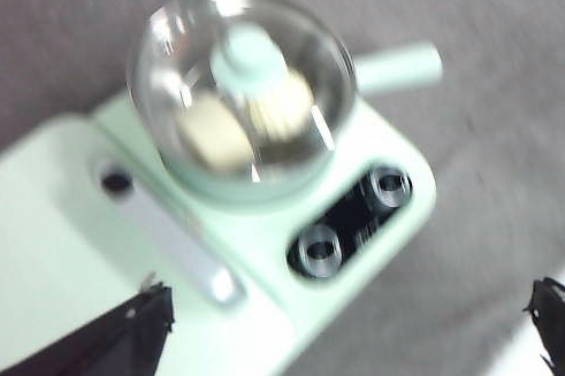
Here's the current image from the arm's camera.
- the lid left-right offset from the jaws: Left 7.5 cm
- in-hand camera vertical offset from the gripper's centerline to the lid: Up 0.4 cm
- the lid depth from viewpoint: 34.7 cm
